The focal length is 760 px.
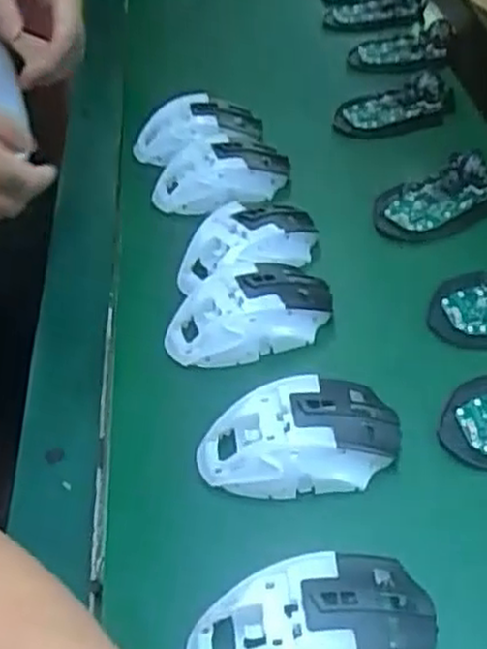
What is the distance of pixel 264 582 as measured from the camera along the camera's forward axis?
14.05 inches

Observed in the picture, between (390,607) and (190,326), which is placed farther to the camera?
(190,326)

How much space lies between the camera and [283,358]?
51.8 centimetres

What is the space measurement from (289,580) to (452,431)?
0.492 feet

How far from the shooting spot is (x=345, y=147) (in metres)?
0.728

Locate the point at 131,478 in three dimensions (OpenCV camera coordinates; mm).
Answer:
(-82, 112, 550)

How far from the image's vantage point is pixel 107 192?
72.7 centimetres

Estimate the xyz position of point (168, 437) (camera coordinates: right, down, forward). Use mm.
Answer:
(-52, 79, 533)

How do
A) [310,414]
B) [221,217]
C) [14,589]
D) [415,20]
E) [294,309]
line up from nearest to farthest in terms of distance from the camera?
[14,589] < [310,414] < [294,309] < [221,217] < [415,20]

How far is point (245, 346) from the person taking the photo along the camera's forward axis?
506 mm

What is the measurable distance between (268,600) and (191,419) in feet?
0.615

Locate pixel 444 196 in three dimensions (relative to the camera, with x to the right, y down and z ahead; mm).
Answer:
(163, -103, 617)

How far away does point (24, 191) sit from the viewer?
1.810 feet

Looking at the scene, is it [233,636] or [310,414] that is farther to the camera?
[310,414]

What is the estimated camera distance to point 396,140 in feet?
2.335

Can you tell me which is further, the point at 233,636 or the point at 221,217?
the point at 221,217

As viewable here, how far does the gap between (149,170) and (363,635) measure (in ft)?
1.618

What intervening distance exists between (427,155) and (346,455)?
34.7 centimetres

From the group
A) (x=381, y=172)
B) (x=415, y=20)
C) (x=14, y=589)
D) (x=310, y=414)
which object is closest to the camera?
(x=14, y=589)

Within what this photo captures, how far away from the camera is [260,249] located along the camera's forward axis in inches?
21.99

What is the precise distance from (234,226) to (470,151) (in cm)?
20.9

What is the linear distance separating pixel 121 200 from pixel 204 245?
7.24 inches

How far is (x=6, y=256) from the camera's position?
64.2 cm
